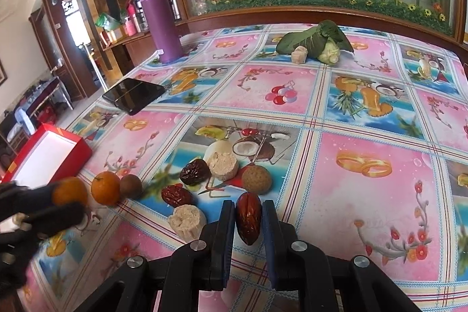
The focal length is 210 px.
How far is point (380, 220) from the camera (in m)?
0.124
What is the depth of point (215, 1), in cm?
108.8
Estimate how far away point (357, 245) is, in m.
0.117
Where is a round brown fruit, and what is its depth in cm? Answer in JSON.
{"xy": [131, 187], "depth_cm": 16.4}
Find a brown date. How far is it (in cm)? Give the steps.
Position in the image: (248, 204)
Endpoints: (248, 192), (248, 245)
Apparent span = 245 − 192 = 53 px
Real span ≈ 3.3 cm
Depth = focal length × real span ÷ apparent span = 210 × 3.3 ÷ 53 = 13.1 cm
